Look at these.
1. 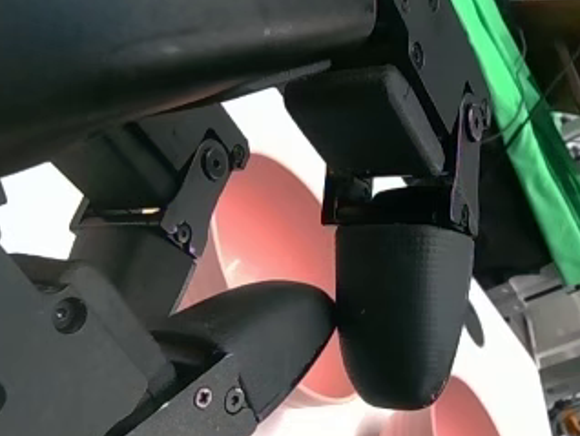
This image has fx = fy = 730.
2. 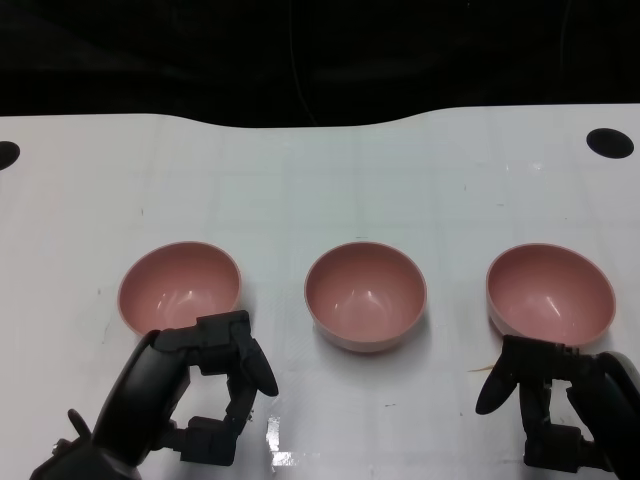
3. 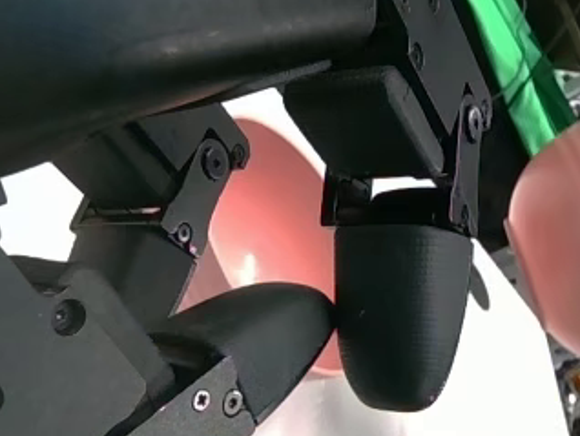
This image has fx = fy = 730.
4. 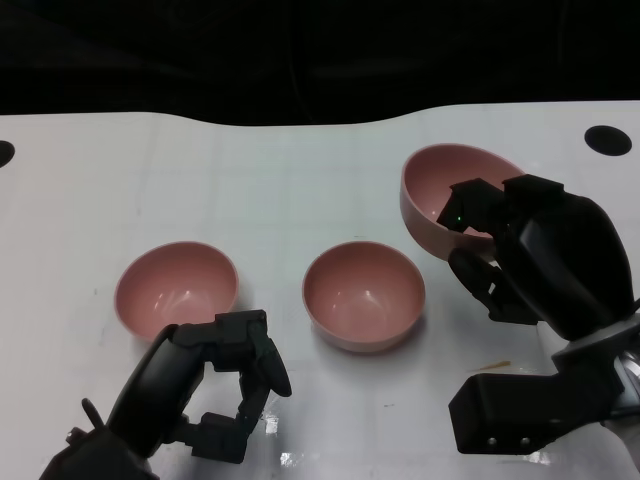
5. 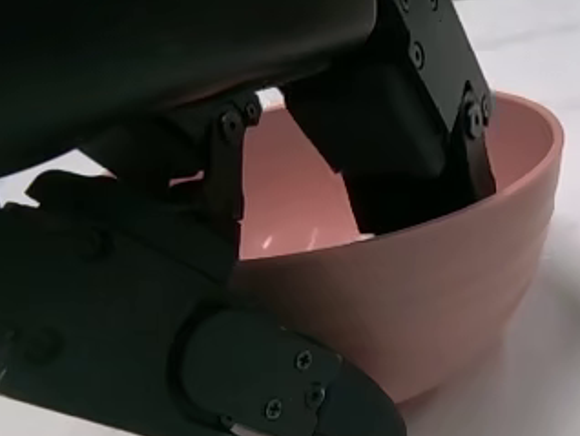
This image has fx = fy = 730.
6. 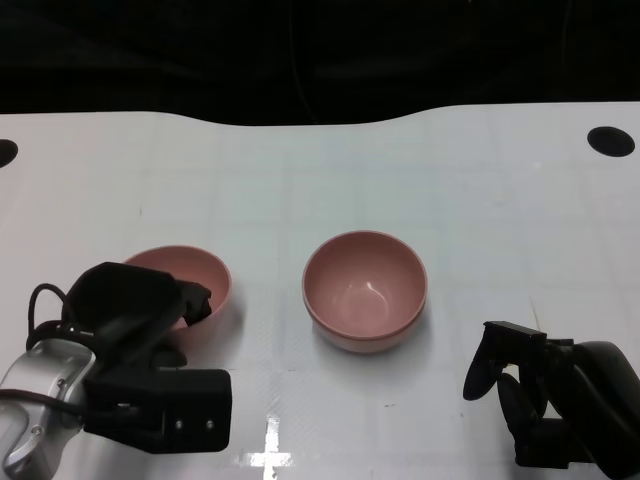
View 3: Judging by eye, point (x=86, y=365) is 93 millimeters from the camera.
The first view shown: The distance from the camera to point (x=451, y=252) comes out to 134 millimeters.
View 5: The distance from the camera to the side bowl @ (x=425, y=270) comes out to 132 millimeters.
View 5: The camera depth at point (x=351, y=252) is 128 millimeters.
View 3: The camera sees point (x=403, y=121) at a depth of 123 millimeters.
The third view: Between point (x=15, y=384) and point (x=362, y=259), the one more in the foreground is point (x=15, y=384).
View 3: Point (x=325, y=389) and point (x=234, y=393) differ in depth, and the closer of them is point (x=234, y=393).
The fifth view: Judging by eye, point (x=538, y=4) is 428 millimeters from the camera.
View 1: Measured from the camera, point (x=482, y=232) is 1098 millimeters away.
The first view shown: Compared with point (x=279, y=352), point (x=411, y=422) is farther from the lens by 256 millimeters.
